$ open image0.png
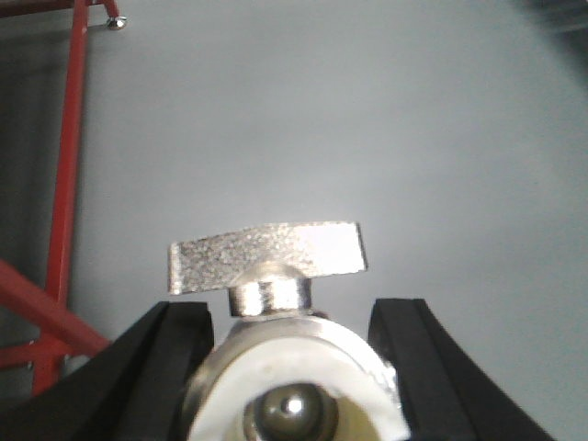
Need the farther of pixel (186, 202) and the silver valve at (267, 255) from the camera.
pixel (186, 202)
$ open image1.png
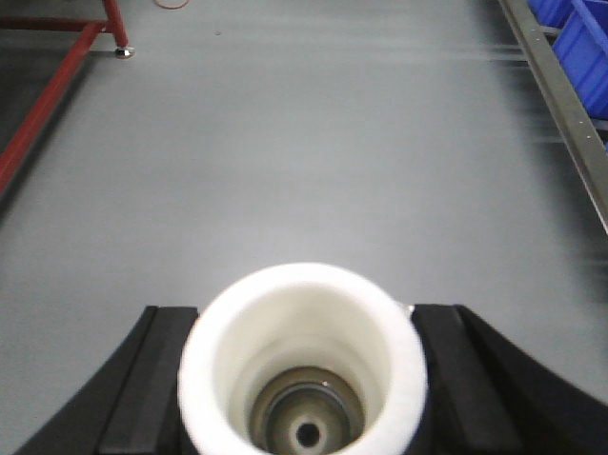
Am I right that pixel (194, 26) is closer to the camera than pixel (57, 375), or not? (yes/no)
no
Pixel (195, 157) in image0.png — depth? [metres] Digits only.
1.45
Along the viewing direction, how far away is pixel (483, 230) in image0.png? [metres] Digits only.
1.31
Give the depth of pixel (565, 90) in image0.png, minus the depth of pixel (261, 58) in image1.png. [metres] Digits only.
-0.52
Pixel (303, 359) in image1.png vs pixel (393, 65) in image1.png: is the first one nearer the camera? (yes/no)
yes
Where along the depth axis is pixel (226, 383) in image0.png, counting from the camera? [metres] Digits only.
0.10
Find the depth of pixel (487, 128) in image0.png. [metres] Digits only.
1.46
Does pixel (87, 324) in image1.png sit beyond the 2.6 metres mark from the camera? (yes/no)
no
